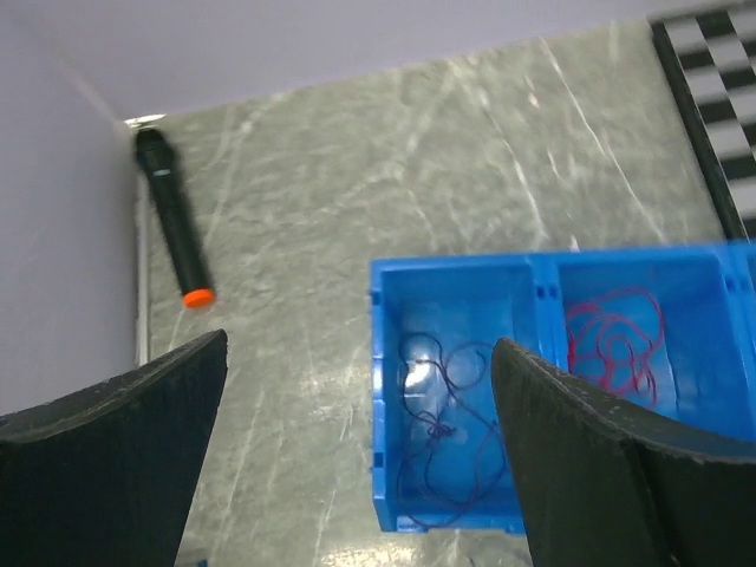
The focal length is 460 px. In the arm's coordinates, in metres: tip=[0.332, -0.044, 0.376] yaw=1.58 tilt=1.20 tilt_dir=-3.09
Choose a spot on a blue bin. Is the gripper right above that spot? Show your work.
Blue bin: pixel (442, 310)
Going straight down, the gripper lands at: (407, 409)
Error right in the picture ≈ 0.039 m
Error up in the picture ≈ 0.106 m
Picture right, in the arm's axes = (cos(yaw), sin(yaw)) = (cos(1.58), sin(1.58)) = (-0.009, 1.000)
Picture up, in the arm's axes = (-sin(yaw), cos(yaw)) = (-1.000, -0.009)
Move = error right × picture right + error up × picture up = 0.039 × (-0.009, 1.000) + 0.106 × (-1.000, -0.009) = (-0.106, 0.038) m
Goal = tip + move = (0.332, -0.044) + (-0.106, 0.038) = (0.226, -0.006) m
Length of the move = √((-0.106)² + 0.038²) = 0.113 m
Lined up (within 0.02 m)? 0.113 ≥ 0.02, so no
